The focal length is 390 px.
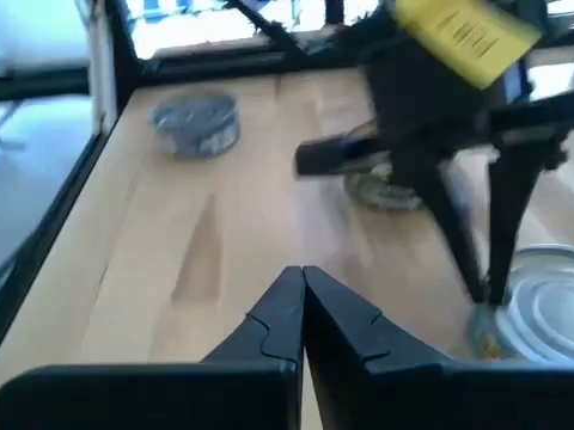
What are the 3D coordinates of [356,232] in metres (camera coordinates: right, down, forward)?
(0.050, 0.012, 0.282)

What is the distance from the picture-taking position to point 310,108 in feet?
1.426

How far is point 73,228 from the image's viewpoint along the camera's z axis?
0.303 m

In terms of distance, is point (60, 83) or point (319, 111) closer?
point (319, 111)

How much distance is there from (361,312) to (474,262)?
0.160m

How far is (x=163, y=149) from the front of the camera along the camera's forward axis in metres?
0.386

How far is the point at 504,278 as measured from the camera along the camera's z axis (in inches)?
8.03

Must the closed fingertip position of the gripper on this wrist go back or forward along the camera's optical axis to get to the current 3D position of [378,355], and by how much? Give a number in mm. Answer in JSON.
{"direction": "back", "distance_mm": 49}

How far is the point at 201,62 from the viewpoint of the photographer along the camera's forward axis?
0.518 meters

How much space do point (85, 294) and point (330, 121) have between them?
0.925ft

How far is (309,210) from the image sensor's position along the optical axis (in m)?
0.303

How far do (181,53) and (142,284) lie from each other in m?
0.399

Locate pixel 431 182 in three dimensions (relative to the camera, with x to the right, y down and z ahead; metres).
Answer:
(0.074, -0.017, 0.203)

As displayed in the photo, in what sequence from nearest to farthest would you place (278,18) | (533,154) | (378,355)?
(378,355) → (533,154) → (278,18)

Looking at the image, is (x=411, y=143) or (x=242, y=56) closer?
(x=411, y=143)

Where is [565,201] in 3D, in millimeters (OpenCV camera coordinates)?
(205, -10, 294)

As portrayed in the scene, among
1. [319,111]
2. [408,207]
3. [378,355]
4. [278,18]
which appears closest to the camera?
[378,355]

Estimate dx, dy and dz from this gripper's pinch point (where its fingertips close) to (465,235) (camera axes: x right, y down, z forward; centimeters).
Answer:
(8.9, -0.8, 9.9)

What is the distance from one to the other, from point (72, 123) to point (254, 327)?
47.7cm

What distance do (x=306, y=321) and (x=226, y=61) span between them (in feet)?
1.620

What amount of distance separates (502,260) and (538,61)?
15.91 inches

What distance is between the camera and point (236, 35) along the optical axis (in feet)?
1.839

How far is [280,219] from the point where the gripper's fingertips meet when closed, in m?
0.189

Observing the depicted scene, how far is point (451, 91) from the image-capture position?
16.2 cm

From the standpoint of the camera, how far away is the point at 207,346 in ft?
0.717

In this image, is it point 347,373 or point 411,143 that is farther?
point 411,143

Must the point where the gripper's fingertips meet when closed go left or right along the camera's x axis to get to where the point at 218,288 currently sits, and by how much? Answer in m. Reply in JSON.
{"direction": "left", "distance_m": 0.050}
